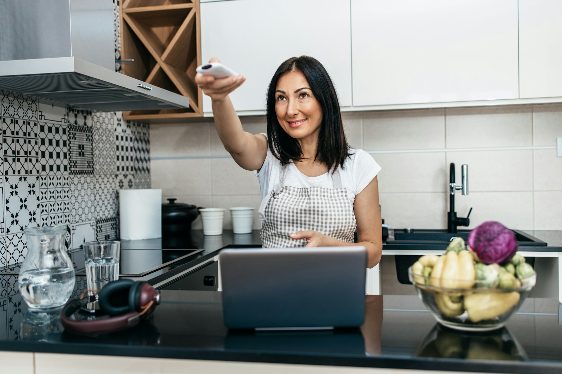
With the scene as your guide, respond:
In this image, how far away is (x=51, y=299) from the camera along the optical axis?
97cm

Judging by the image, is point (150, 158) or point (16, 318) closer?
point (16, 318)

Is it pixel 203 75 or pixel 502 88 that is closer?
pixel 203 75

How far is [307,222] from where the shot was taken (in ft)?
4.84

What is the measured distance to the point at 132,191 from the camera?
2215mm

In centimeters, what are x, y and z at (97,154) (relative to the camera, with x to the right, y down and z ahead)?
(-92, -16, 222)

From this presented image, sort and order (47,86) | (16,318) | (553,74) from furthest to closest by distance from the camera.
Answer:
(553,74), (47,86), (16,318)

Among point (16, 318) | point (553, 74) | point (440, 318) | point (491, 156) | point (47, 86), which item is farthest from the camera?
point (491, 156)

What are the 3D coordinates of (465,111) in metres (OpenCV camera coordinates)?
(1.02, -0.42, 2.45)

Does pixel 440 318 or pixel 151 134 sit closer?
pixel 440 318

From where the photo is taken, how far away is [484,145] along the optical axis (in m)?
2.44

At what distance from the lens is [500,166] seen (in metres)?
2.43

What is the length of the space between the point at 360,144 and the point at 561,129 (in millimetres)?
1050

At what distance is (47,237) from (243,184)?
1.78 metres

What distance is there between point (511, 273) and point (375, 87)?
1.62 metres

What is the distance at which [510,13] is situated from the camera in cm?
206

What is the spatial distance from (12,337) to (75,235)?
1.31 metres

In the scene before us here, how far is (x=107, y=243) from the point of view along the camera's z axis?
111 cm

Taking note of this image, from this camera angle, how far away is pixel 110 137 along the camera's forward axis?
2.36 meters

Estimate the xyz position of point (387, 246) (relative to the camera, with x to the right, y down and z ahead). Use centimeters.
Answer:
(49, 27, 203)

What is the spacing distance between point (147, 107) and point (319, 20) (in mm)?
945

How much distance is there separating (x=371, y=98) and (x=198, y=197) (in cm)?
123

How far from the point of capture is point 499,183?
243cm
